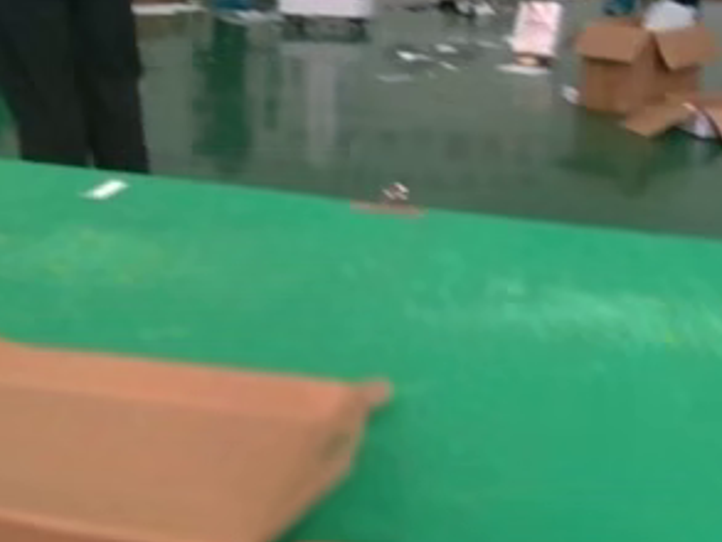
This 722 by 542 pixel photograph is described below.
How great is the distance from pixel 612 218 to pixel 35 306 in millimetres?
2270

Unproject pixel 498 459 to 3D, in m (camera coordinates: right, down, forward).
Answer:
(0.079, 0.108, 0.554)

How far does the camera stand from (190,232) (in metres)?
0.883

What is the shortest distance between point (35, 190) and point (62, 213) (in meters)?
0.075

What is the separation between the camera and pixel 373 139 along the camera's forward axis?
3539 mm

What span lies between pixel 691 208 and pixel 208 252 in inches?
90.51

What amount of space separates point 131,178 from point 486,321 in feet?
1.573

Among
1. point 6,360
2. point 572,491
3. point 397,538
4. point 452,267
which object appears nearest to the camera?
point 397,538

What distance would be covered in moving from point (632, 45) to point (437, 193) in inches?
47.96

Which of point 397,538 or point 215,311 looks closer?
point 397,538

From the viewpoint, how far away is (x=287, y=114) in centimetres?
387.8

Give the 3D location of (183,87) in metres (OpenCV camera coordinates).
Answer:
(-0.788, -0.816, 4.284)

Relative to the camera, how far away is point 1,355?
2.125ft

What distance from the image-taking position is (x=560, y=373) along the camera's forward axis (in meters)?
0.648

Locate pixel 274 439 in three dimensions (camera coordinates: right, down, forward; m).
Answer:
(-0.049, 0.096, 0.549)

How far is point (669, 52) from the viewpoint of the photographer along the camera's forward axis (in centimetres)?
365.4

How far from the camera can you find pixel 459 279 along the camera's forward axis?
0.788 meters

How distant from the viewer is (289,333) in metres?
0.699

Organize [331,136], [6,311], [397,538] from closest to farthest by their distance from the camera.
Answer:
[397,538], [6,311], [331,136]

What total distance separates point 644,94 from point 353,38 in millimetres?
2212

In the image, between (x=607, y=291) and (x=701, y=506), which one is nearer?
(x=701, y=506)

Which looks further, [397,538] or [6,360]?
[6,360]

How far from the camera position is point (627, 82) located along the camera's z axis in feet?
12.117
